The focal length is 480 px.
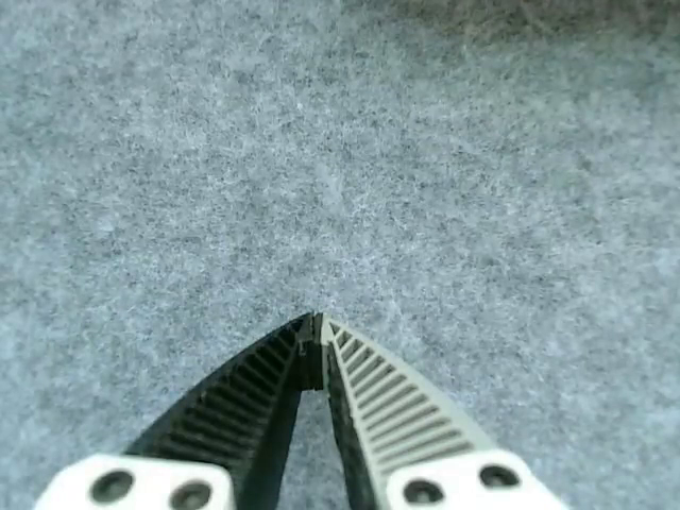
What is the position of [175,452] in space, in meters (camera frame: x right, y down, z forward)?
(-0.026, 0.034, 0.081)

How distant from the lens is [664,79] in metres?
0.124

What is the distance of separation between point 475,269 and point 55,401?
114 millimetres

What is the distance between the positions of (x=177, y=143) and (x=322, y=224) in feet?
0.143

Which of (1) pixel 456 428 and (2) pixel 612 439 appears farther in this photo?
(2) pixel 612 439

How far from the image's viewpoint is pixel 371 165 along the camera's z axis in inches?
4.94

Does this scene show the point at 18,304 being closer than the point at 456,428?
No

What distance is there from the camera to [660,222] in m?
0.123

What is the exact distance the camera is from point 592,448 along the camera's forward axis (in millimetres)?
121

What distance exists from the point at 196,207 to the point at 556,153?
94 millimetres

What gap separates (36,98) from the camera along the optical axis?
12.9 centimetres

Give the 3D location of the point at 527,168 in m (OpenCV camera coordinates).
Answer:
(0.050, -0.021, 0.124)

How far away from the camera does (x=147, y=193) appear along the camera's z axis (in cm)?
12.7

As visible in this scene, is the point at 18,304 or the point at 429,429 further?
the point at 18,304

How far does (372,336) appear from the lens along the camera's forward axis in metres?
0.124

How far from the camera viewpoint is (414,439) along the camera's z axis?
84 millimetres

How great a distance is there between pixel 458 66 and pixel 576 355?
80 millimetres

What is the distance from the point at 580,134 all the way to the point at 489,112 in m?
0.024

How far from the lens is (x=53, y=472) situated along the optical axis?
0.407 feet

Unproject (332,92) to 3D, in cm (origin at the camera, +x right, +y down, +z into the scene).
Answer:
(0.0, -4.1, 12.6)

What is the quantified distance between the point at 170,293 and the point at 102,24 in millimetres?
74
